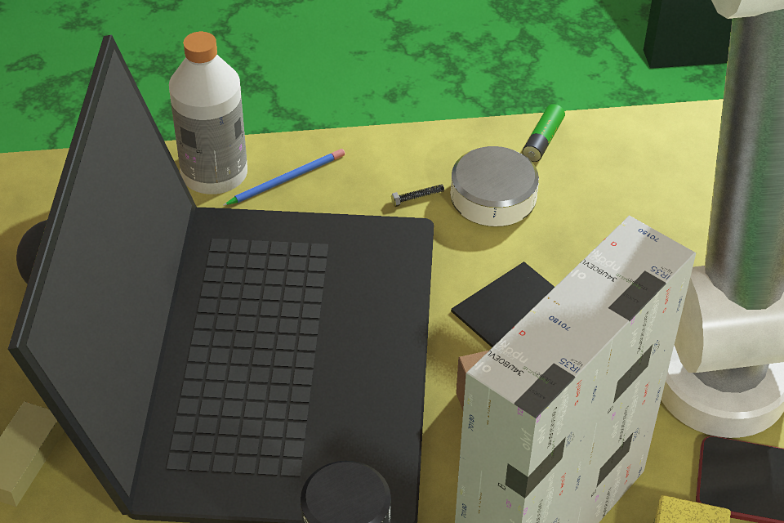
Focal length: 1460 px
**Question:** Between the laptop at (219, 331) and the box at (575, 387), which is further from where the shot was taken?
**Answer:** The laptop is deeper.

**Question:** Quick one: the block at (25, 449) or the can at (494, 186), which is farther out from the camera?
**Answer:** The more distant is the can.

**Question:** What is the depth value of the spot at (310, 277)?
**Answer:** Looks like 1.35 m.

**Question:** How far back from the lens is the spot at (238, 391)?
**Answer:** Somewhere near 1.26 m.

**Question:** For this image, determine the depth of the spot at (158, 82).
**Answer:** I'd estimate 2.55 m.

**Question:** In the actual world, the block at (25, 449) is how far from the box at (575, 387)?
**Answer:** 0.50 m

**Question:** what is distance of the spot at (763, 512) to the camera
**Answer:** It's about 1.19 m away.

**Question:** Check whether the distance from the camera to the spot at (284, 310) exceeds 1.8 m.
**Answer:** no

